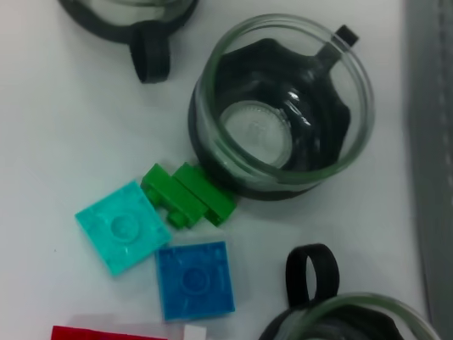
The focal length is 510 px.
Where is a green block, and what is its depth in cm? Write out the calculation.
Position in the image: (220, 203)
Edges: (179, 168), (228, 216)
Span in the image = sqrt((228 - 179)^2 + (216 - 168)^2) = 69 px
Real span: about 3.1 cm
Distance from the camera = focal length * real span / span in the image = 510 * 3.1 / 69 = 22.9 cm
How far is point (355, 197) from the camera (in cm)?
26.2
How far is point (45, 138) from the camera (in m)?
0.239
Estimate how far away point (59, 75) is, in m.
0.249
